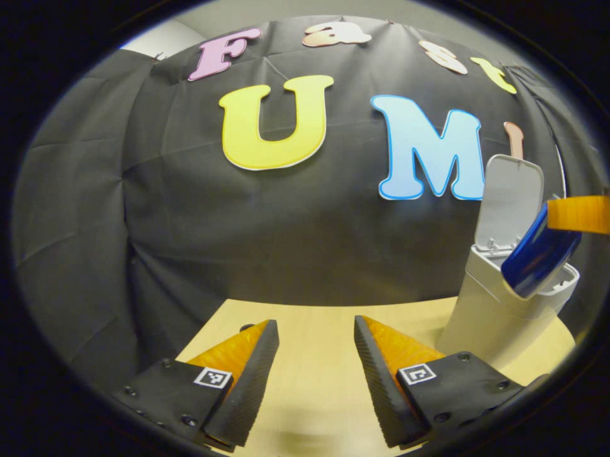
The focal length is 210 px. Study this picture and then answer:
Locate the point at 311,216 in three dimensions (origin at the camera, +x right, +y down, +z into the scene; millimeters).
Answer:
(17, -34, 521)

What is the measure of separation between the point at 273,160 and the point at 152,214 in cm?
49.9

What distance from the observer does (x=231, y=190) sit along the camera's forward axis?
0.529m

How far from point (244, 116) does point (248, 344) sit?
59.2cm

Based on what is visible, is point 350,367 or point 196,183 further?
point 196,183

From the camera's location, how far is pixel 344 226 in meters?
0.516

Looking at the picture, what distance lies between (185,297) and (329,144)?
781 millimetres

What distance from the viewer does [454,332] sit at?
0.287m

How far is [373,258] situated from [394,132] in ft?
1.258

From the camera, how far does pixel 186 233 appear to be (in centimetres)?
58.1

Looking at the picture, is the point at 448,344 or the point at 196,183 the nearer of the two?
the point at 448,344

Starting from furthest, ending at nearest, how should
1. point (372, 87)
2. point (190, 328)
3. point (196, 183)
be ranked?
point (190, 328) > point (196, 183) > point (372, 87)

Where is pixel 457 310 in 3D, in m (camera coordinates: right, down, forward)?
(0.313, 0.189, 0.298)

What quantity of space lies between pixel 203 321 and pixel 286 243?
54.1cm

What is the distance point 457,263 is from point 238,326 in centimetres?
71.2

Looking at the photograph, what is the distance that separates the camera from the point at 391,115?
1.380ft

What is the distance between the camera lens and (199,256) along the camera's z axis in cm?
59.6

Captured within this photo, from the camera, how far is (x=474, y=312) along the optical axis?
23.6 centimetres

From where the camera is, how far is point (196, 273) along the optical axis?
62.0 cm

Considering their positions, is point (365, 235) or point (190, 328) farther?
point (190, 328)

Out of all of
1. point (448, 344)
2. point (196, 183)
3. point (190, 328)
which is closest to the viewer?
point (448, 344)

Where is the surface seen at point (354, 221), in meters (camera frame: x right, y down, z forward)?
(0.127, -0.020, 0.507)

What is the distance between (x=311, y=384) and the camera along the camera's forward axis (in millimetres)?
309
